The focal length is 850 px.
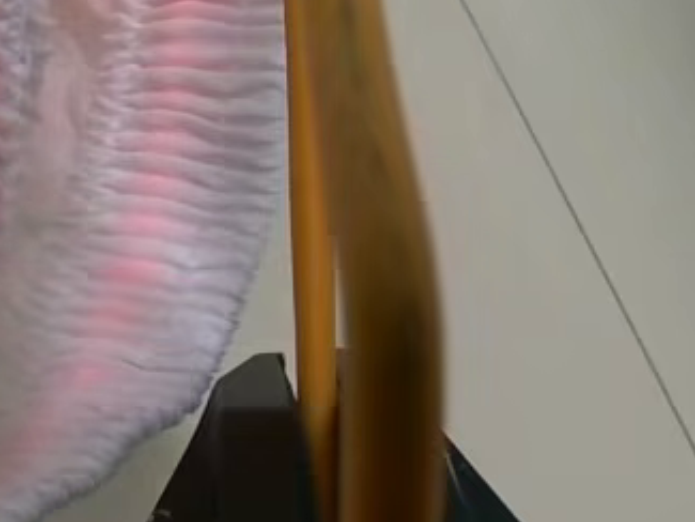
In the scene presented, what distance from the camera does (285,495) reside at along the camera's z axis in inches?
2.57

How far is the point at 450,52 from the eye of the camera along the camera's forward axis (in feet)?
0.890

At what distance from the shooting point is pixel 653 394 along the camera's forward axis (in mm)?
291

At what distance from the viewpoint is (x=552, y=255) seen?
0.907ft

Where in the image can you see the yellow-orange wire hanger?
(362,217)

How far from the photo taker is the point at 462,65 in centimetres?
27.4

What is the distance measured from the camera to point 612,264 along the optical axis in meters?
0.296
